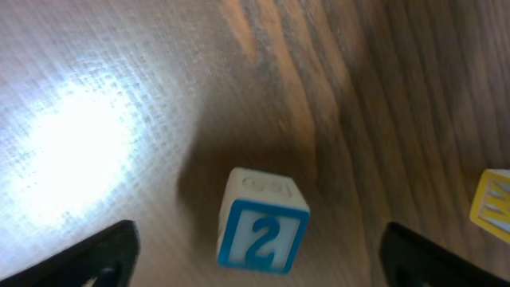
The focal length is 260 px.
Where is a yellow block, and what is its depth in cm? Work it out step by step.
Location: (493, 202)
Edge pixels: (489, 169), (489, 232)
Apparent size = 232 - 169 = 63 px
Physical size ≈ 3.2 cm
Depth = focal length * physical size / apparent size = 260 * 3.2 / 63 = 13.2 cm
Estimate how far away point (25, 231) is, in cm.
11.7
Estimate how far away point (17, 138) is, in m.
0.106
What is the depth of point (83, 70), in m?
0.102
